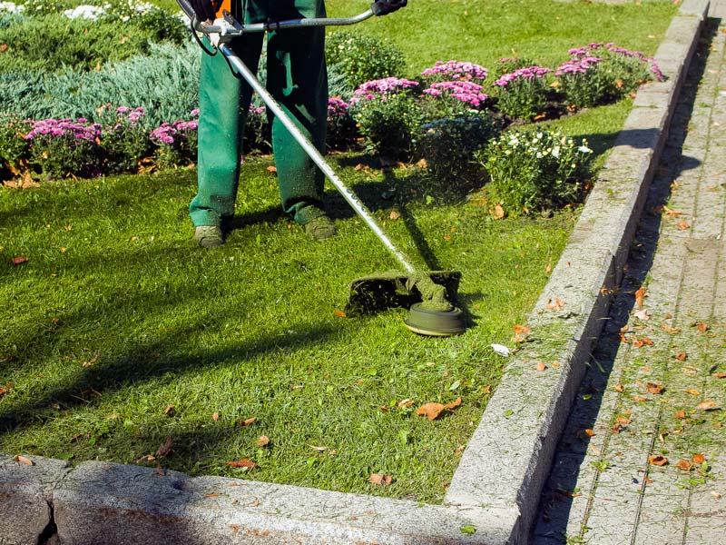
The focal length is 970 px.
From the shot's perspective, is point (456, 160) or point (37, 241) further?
point (456, 160)

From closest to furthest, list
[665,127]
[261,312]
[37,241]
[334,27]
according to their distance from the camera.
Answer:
1. [261,312]
2. [37,241]
3. [665,127]
4. [334,27]

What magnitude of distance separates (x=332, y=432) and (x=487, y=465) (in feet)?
2.10

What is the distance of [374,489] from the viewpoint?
10.4 feet

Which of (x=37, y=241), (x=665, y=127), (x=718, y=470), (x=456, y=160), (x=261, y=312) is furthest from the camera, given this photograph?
(x=665, y=127)

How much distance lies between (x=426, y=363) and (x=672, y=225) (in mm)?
2559

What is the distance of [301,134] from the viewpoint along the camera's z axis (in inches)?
175

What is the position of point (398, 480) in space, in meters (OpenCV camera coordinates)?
(0.12, 0.69, 3.21)

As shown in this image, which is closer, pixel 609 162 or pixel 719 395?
pixel 719 395

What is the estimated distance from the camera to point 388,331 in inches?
165

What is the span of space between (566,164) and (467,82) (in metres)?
2.14

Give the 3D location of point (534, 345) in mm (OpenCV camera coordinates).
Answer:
(688, 292, 3879)

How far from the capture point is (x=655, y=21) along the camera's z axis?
35.7 ft

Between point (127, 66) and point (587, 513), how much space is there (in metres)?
6.06

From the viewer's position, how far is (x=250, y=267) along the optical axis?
4.89 meters

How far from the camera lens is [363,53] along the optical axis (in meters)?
8.29

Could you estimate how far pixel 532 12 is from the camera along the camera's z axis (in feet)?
37.3

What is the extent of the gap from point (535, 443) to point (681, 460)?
2.06 feet

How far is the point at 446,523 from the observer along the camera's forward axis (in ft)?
9.10

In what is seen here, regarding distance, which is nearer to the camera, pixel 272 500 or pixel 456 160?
pixel 272 500

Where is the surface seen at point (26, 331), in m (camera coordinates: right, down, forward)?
(-1.46, 0.26, 4.20)

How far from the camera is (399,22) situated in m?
11.1

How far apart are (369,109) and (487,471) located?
4116 mm
